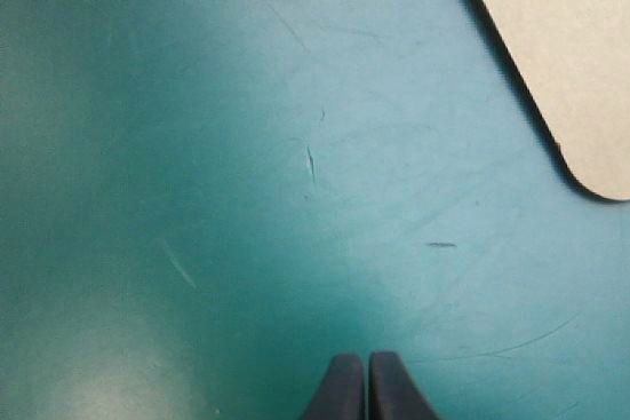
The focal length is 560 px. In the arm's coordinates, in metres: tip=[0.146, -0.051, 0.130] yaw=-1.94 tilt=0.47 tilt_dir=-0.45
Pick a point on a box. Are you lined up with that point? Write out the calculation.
Box: at (617, 92)
Spot straight below the gripper: (359, 365)
Gap right in the picture ≈ 0.089 m
Gap up in the picture ≈ 0.087 m
Picture right, in the arm's axes = (cos(yaw), sin(yaw)) = (cos(-1.94), sin(-1.94)) = (-0.361, -0.933)
Picture up, in the arm's axes = (-sin(yaw), cos(yaw)) = (0.933, -0.361)
Move = gap right × picture right + gap up × picture up = 0.089 × (-0.361, -0.933) + 0.087 × (0.933, -0.361) = (0.049, -0.114) m
New position = tip + move = (0.146, -0.051) + (0.049, -0.114) = (0.195, -0.165) m
Length of the move = √(0.049² + (-0.114)²) = 0.124 m
Lined up (within 0.02 m)? 0.124 ≥ 0.02, so no
